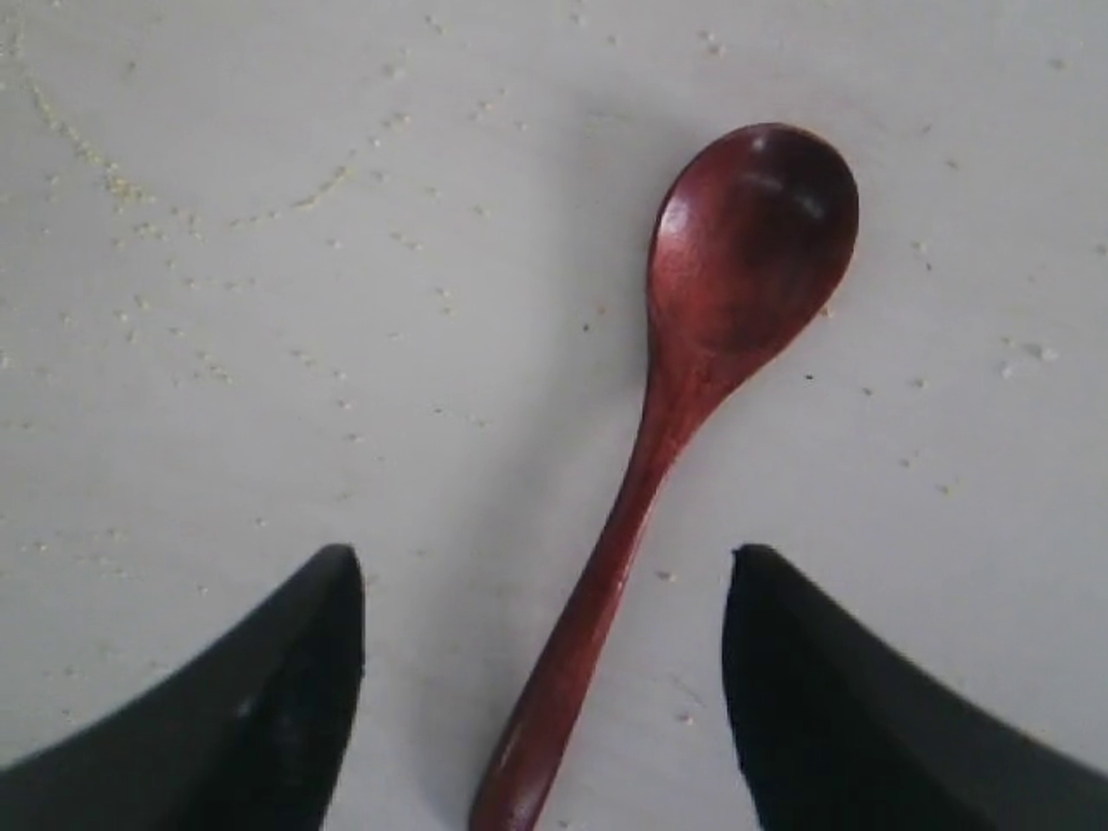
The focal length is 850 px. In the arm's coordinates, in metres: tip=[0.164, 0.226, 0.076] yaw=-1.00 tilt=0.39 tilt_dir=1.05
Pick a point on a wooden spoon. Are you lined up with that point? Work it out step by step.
Wooden spoon: pixel (755, 229)
Where the gripper would land: (606, 512)
Offset right in the image ≈ 0.032 m
Offset up in the image ≈ 0.065 m
Image right, in the arm's axes = (cos(yaw), sin(yaw)) = (cos(-1.00), sin(-1.00)) = (0.540, -0.841)
Image up, in the arm's axes = (-sin(yaw), cos(yaw)) = (0.841, 0.540)
Move = offset right × image right + offset up × image up = 0.032 × (0.540, -0.841) + 0.065 × (0.841, 0.540) = (0.072, 0.008) m
Target = tip + move = (0.164, 0.226) + (0.072, 0.008) = (0.236, 0.234) m
Distance to move = √(0.072² + 0.008²) = 0.072 m
Lined up (within 0.02 m)? 0.072 ≥ 0.02, so no
